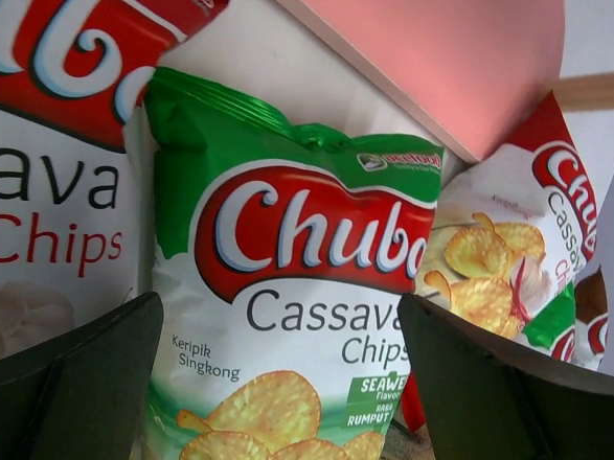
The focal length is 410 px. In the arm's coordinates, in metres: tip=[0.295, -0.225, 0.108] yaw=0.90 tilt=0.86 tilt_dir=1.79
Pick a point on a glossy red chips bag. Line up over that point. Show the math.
Glossy red chips bag: at (50, 73)
Where the gripper would land: (242, 287)
Gap right in the image ≈ -0.065 m
Gap up in the image ≈ 0.075 m
Image right, in the arm's axes = (cos(yaw), sin(yaw)) = (cos(0.90), sin(0.90)) = (0.622, 0.783)
Image up, in the arm's axes = (-sin(yaw), cos(yaw)) = (-0.783, 0.622)
Move = gap right × image right + gap up × image up = -0.065 × (0.622, 0.783) + 0.075 × (-0.783, 0.622) = (-0.099, -0.004) m
Target = tip + move = (0.295, -0.225) + (-0.099, -0.004) = (0.196, -0.229) m
Distance to move = √((-0.099)² + (-0.004)²) = 0.099 m
Lined up before moving (within 0.02 m)? 0.099 ≥ 0.02, so no
